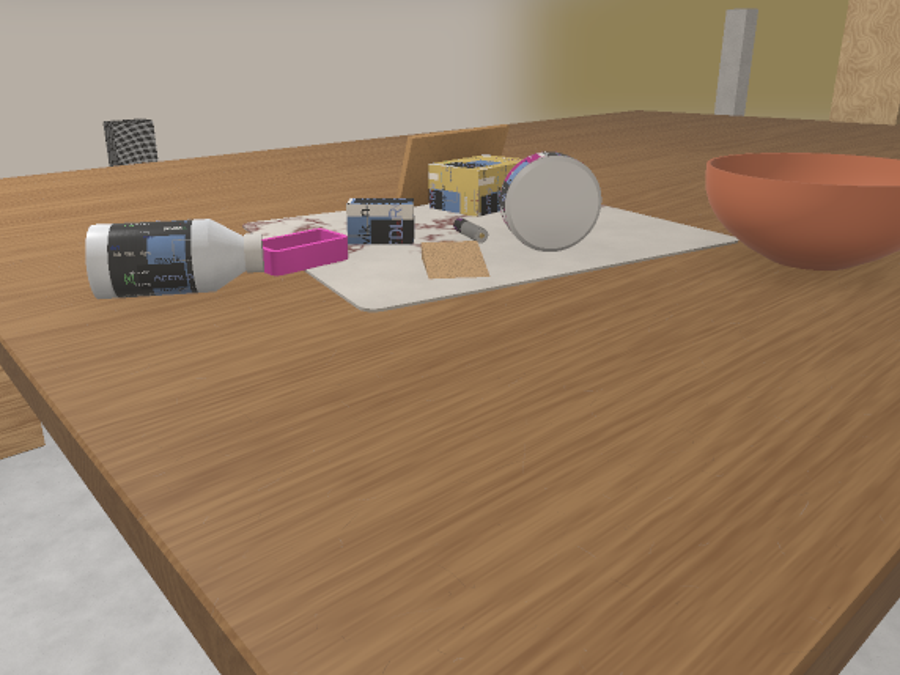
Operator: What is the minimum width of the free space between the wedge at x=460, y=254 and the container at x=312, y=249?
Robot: about 0.064 m
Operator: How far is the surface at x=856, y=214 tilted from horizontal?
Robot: about 78°
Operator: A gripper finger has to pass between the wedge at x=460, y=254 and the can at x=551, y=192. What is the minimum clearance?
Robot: about 0.030 m
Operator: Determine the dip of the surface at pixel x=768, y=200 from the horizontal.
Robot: about 82°
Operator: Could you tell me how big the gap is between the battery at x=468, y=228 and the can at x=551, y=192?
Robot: about 0.022 m
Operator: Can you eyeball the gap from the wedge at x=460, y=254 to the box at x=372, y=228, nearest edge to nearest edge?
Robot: about 0.043 m
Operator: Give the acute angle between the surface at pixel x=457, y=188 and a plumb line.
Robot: about 0°
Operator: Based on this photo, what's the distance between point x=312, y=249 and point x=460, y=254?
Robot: about 0.124 m
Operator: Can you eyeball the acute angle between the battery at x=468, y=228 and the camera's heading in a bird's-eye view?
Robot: about 23°
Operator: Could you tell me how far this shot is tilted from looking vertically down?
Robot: about 68°
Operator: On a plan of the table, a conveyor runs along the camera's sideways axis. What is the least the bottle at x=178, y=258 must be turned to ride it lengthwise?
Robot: about 13°
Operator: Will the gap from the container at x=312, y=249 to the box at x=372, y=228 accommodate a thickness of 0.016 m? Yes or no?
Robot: yes
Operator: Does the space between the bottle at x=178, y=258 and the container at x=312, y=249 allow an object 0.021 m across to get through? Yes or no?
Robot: no
